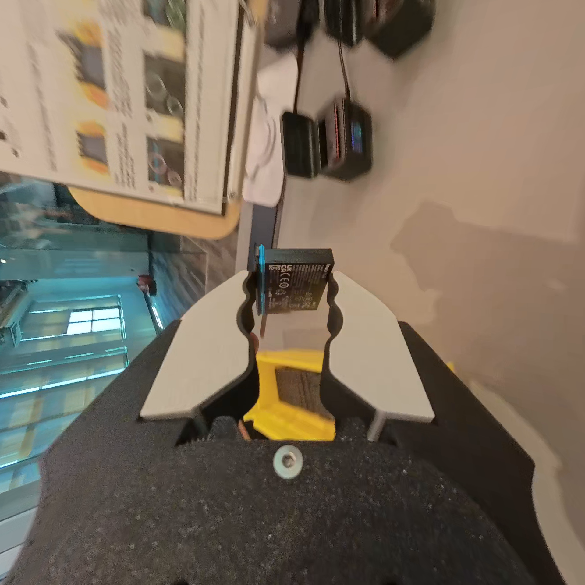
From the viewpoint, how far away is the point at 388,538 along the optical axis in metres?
0.04

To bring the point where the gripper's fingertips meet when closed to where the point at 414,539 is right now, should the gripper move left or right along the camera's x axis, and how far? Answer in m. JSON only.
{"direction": "right", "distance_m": 0.021}

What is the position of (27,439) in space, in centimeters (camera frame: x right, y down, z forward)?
(-397.3, 220.0, 368.1)

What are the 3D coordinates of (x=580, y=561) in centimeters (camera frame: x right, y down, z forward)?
(20.8, 19.4, 17.7)

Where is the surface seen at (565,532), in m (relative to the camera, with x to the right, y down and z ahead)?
(0.203, 0.179, 0.183)

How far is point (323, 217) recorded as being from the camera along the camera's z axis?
36.7 cm

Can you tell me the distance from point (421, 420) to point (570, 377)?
20.5 centimetres

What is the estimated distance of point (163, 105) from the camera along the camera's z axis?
1.048ft

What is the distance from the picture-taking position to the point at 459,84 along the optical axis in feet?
0.71

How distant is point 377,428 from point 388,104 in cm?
33.1

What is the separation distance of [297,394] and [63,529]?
368 millimetres

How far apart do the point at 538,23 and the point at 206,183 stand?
0.36 m

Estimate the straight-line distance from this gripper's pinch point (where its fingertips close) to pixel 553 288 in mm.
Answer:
197

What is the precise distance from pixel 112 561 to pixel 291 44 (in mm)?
549

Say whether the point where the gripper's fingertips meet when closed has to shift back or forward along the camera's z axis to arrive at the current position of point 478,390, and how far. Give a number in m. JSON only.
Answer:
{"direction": "forward", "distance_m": 0.078}

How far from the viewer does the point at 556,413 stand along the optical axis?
18.3 centimetres

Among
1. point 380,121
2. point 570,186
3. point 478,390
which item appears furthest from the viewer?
point 380,121

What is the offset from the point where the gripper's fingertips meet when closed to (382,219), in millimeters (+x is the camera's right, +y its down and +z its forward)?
(107, -76, 146)

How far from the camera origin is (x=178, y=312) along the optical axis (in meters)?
4.48

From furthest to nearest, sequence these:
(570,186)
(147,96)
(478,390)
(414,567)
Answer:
(147,96)
(478,390)
(570,186)
(414,567)

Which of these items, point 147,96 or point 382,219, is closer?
point 382,219

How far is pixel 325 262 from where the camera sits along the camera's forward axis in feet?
0.41

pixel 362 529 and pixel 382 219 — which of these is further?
pixel 382 219

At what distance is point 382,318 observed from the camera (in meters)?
0.10

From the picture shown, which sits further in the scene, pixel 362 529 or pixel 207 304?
pixel 207 304

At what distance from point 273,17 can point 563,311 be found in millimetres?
537

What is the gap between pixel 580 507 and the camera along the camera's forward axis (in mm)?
176
